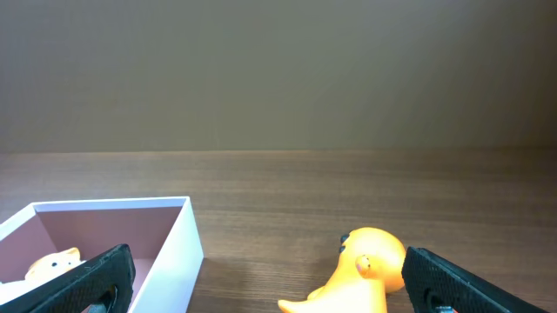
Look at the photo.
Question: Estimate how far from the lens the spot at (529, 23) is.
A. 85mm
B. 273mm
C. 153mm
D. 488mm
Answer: D. 488mm

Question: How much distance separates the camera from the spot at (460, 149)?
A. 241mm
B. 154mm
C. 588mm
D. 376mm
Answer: C. 588mm

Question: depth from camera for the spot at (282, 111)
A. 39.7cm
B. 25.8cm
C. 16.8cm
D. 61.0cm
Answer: D. 61.0cm

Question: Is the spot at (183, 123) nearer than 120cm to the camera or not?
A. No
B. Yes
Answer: B. Yes

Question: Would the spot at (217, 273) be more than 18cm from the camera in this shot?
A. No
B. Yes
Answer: B. Yes

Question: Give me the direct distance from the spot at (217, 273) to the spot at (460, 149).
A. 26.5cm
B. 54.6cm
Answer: B. 54.6cm

